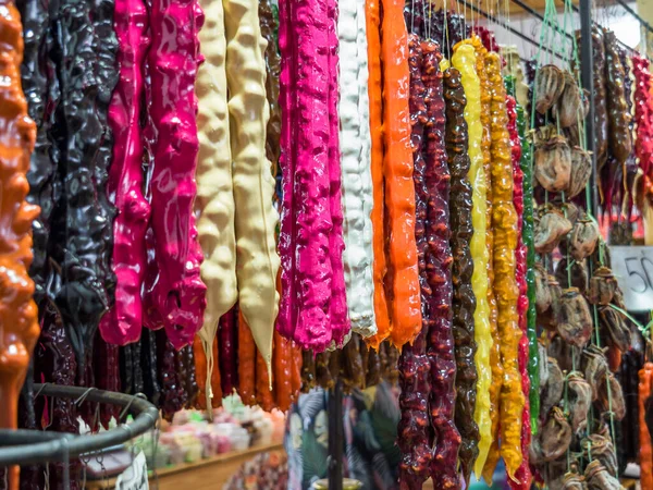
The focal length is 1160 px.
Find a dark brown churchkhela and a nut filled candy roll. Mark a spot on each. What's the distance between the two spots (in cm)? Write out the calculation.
Dark brown churchkhela: at (417, 351), depth ≈ 86.0 cm
Nut filled candy roll: at (478, 240), depth ≈ 92.0 cm
Offset in the image plane ≈ 9.8 cm
Depth offset = 92.0 − 86.0 = 6.0 cm
Total distance = √(offset in the image plane² + depth offset²) = √(9.8² + 6.0²) = 11.5 cm
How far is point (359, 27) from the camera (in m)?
0.815
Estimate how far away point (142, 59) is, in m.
0.654
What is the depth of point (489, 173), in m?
0.960
